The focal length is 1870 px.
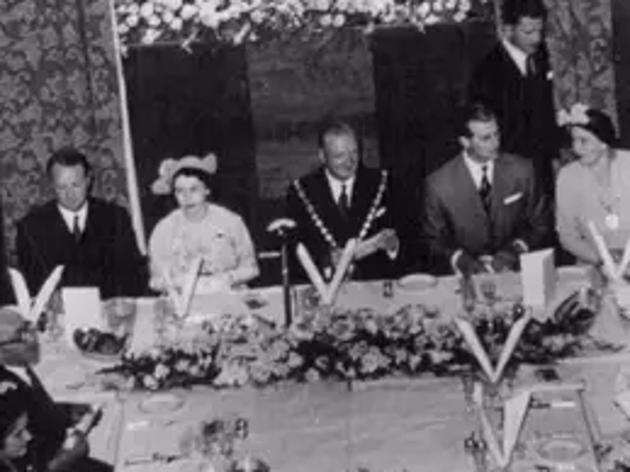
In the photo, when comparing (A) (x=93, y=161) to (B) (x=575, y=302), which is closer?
(B) (x=575, y=302)

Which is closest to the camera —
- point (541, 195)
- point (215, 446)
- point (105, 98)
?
point (215, 446)

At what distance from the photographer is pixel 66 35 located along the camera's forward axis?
29.3 ft

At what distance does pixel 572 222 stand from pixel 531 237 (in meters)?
0.18

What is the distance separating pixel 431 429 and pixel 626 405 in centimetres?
60

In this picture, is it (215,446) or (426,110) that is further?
(426,110)

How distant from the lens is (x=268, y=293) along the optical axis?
6987mm

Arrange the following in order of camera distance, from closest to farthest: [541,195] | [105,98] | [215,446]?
[215,446] < [541,195] < [105,98]

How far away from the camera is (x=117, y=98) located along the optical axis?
9.03 m

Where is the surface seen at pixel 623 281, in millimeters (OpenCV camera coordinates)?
(1105, 160, 6700)

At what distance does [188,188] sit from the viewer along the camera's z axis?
23.8 ft

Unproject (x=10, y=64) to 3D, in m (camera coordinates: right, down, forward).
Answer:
(-1.47, -0.83, 9.01)

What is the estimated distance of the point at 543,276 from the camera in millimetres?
6467

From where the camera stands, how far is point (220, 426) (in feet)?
18.8

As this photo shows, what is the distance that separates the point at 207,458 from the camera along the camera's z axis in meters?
5.61

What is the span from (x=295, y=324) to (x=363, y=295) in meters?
0.46

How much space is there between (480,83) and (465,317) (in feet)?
7.73

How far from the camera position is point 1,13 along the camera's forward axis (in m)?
8.93

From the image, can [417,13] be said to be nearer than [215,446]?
No

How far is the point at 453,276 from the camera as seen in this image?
7.23 meters

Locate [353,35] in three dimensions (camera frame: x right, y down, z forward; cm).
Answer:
(19, -96, 887)

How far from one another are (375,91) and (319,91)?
0.27m

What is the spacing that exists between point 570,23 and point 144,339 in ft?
11.0
